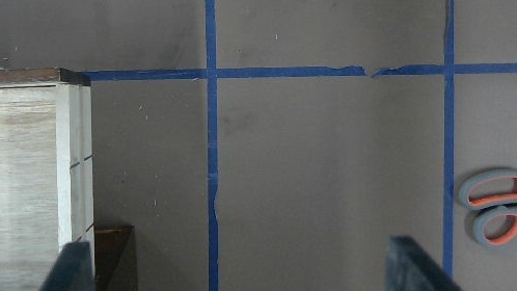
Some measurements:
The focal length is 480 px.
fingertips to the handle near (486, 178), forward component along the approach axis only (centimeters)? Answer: The handle near (486, 178): 32.1 cm.
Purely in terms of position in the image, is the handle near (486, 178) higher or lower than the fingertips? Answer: The handle near (486, 178) is higher in the image.
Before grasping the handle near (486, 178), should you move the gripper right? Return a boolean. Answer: True
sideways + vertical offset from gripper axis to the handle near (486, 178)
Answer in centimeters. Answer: Move 27.4 cm to the right and 7.8 cm down.
